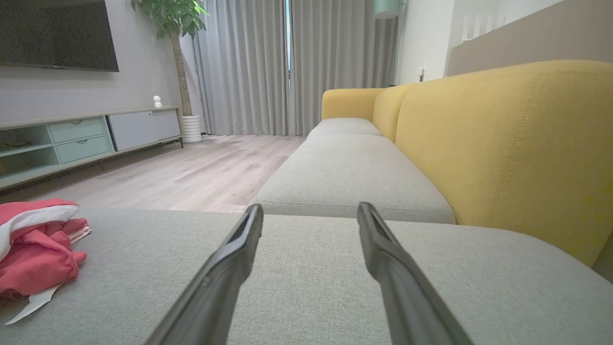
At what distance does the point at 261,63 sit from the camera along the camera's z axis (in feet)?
11.184

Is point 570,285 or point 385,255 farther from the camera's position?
point 570,285

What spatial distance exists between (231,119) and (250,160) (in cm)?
181.1

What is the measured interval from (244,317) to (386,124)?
67.24 inches

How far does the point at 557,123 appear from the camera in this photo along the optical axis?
433 mm

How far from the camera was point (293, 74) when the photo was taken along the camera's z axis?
339.9cm

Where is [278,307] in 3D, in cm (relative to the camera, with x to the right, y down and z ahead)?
(-3.1, 12.8, 26.0)

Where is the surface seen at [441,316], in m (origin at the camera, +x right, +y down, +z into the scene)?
(0.036, 0.033, 0.062)

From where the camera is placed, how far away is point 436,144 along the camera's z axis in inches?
32.44

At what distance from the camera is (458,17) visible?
140.3 centimetres

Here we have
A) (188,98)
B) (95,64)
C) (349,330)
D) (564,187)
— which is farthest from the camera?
(188,98)

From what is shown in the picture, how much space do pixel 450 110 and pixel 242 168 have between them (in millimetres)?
1697

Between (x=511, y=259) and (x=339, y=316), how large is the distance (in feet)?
0.987

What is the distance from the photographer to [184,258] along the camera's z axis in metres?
0.339

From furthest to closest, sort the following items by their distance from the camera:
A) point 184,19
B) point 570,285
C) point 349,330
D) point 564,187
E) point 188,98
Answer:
point 188,98 → point 184,19 → point 564,187 → point 570,285 → point 349,330

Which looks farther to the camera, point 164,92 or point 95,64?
point 164,92

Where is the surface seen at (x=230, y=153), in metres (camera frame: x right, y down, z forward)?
(-0.855, -0.431, 2.631)

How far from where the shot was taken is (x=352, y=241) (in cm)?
38.7

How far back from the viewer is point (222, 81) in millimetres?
3570

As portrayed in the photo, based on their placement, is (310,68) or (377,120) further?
(310,68)

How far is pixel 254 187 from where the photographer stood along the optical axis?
1653mm

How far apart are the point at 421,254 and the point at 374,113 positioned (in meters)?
2.320

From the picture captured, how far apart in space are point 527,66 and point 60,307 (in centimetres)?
90.3
